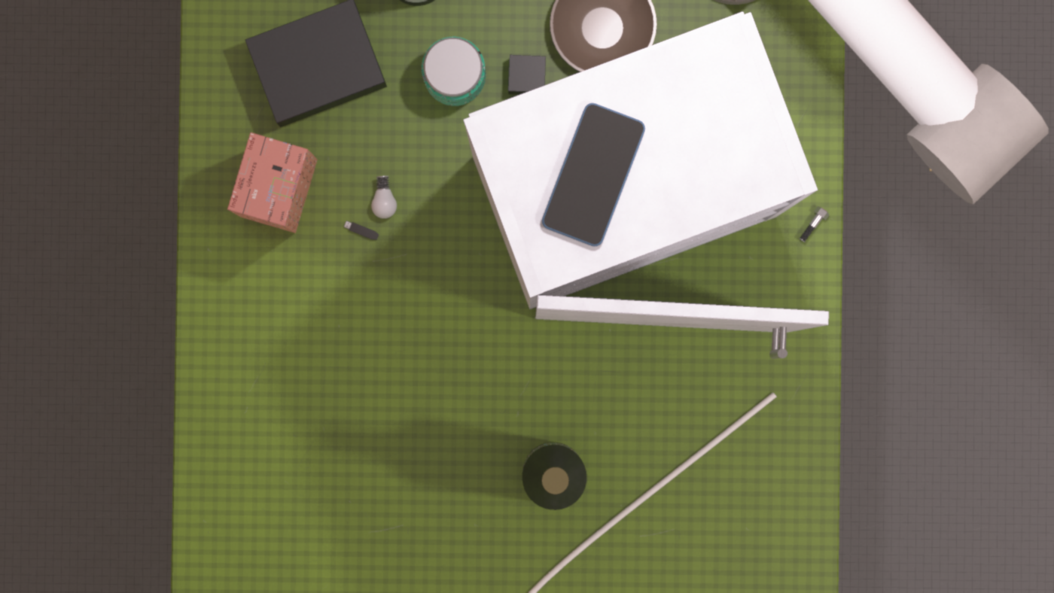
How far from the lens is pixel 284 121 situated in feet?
12.423

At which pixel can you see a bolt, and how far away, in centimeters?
[814,223], 382.2 centimeters

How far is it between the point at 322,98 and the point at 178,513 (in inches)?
21.27

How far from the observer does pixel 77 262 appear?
4.524m

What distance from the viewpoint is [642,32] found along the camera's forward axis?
3.823 m

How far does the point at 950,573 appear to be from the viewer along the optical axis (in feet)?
14.803

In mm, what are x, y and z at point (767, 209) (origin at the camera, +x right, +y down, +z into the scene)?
(268, -97, 3464)

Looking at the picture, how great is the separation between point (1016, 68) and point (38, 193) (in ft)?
4.711

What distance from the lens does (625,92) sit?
10.792 feet

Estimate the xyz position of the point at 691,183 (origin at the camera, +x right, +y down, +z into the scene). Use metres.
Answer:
(0.174, -0.119, 3.287)

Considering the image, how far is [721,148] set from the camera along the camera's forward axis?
328.8 centimetres

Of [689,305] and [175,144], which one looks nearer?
[689,305]

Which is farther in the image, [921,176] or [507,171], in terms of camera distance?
[921,176]

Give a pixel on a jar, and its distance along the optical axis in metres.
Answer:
(453, 71), 3.732 metres

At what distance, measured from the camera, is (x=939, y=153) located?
11.175 ft

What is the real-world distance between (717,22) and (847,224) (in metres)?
1.275

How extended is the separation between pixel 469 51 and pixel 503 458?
0.504 metres

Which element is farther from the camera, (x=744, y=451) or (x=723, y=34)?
(x=744, y=451)

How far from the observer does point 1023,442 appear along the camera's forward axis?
4.517 meters
